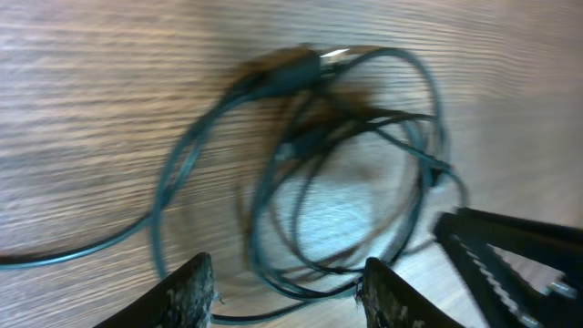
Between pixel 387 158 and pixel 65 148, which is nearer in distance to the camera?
pixel 65 148

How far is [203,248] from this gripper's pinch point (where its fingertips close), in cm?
6.2

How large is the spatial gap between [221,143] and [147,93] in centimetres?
3.5

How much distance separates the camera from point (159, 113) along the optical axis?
11.2cm

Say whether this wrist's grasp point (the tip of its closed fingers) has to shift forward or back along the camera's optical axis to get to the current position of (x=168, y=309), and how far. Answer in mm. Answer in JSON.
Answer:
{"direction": "back", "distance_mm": 33}

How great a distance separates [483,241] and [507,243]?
0.046 feet

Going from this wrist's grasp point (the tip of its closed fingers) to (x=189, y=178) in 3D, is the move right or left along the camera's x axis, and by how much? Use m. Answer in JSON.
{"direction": "left", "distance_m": 0.043}

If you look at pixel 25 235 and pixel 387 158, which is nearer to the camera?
pixel 25 235

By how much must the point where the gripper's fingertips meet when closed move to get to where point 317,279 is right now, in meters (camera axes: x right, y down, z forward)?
(0.018, 0.041, 0.099)

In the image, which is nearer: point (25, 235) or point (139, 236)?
point (25, 235)

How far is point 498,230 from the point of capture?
0.480ft

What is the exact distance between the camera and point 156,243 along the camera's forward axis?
0.128m

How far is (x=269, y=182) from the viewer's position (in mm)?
149

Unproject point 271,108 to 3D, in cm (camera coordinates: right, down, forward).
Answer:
(-0.9, -2.6, 13.6)

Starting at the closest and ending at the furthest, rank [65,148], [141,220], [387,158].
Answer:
[65,148] → [141,220] → [387,158]

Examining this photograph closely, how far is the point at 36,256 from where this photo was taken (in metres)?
0.105

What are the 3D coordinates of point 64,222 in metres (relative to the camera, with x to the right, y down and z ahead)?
(-0.083, 0.021, 0.106)

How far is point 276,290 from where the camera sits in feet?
0.578

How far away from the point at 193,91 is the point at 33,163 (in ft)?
0.190

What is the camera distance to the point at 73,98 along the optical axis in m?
0.097

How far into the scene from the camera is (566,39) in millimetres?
274

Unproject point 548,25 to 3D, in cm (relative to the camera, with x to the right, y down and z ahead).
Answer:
(21.8, -11.8, 24.9)

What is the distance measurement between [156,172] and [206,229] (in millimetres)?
37

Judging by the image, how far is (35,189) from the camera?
3.89 inches

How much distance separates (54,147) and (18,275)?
49 mm

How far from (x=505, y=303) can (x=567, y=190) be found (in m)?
0.437

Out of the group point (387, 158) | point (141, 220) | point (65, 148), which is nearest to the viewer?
point (65, 148)
